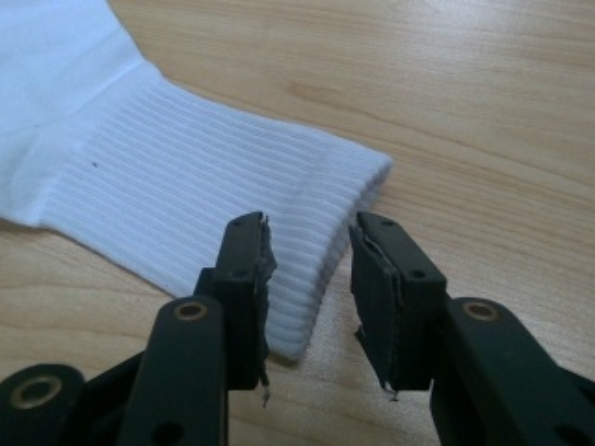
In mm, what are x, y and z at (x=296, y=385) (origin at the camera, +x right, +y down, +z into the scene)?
(0, 48, 118)

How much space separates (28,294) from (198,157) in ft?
0.243

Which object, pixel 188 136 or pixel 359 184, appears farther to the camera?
pixel 188 136

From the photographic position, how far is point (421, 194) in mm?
143

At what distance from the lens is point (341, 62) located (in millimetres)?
167

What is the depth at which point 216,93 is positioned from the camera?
0.162 m

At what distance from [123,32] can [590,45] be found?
0.197m

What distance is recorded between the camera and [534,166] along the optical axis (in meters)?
0.147

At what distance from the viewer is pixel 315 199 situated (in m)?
0.112

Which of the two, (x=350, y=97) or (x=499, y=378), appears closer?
(x=499, y=378)

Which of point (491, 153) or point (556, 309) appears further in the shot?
point (491, 153)

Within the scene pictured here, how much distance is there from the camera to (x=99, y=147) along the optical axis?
152 mm

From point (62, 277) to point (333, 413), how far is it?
0.097m

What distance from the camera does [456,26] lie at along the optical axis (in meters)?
0.174

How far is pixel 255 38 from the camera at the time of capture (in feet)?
0.569

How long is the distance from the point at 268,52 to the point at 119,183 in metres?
0.082

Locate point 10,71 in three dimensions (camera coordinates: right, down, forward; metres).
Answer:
(-0.126, -0.066, 0.169)

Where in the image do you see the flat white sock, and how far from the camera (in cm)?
(160,175), 14.6 cm
